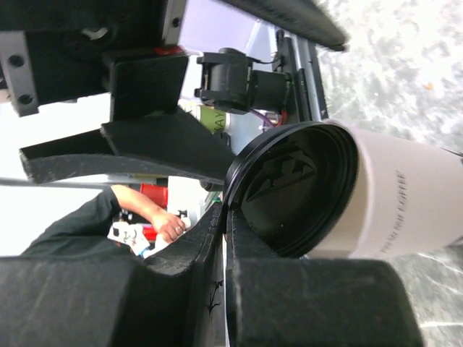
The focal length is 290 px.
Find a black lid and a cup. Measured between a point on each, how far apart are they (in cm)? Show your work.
Black lid: at (291, 178), depth ≈ 16.2 cm
Cup: at (404, 209), depth ≈ 13.2 cm
Gap in the image plane ≈ 4.9 cm
Depth gap = 16.2 - 13.2 = 3.0 cm
Distance = √(gap in the image plane² + depth gap²) = √(4.9² + 3.0²) = 5.7 cm
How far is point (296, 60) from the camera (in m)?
0.46
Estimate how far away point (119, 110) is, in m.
0.17
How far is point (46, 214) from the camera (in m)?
2.29
